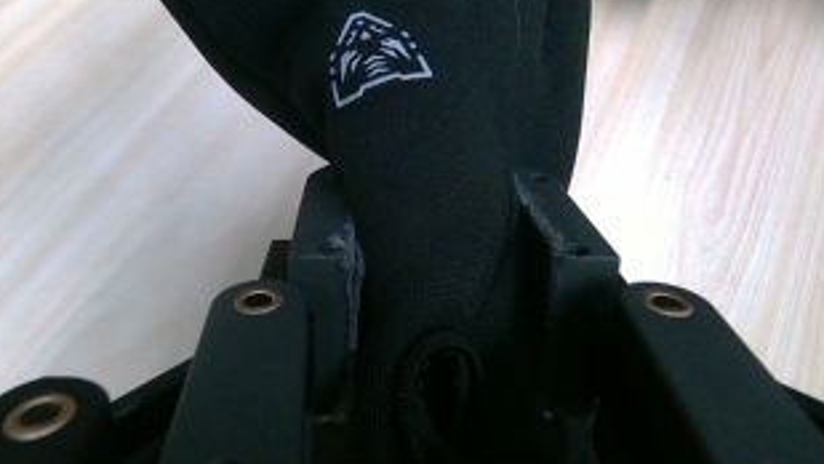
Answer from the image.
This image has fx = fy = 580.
**Question:** what depth is the small white emblem at
Give it in cm. Round it. Leave out the unit.
**Answer:** 9

